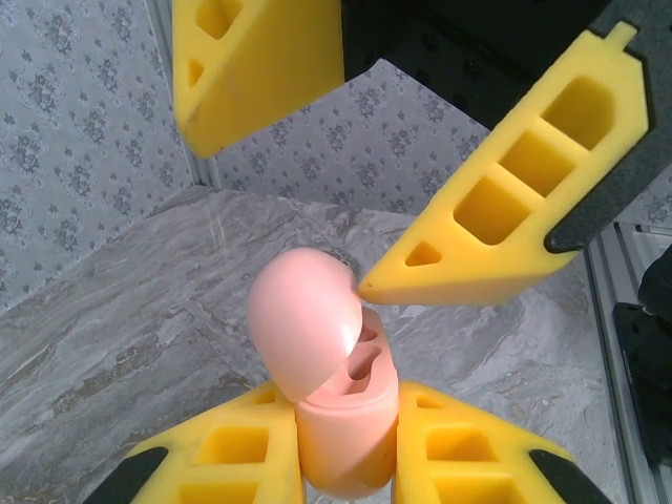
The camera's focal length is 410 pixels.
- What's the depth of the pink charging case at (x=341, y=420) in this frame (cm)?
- The camera is 6.7 centimetres from the pink charging case at (x=341, y=420).
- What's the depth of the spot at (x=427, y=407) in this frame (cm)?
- The camera is 7.9 centimetres from the spot at (x=427, y=407).
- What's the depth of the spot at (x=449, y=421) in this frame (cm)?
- The camera is 7.1 centimetres from the spot at (x=449, y=421).
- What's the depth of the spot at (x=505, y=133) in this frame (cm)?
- The camera is 6.5 centimetres from the spot at (x=505, y=133).
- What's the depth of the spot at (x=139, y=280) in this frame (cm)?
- The camera is 57.8 centimetres from the spot at (x=139, y=280).
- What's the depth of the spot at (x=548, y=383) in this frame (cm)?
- The camera is 40.8 centimetres from the spot at (x=548, y=383).
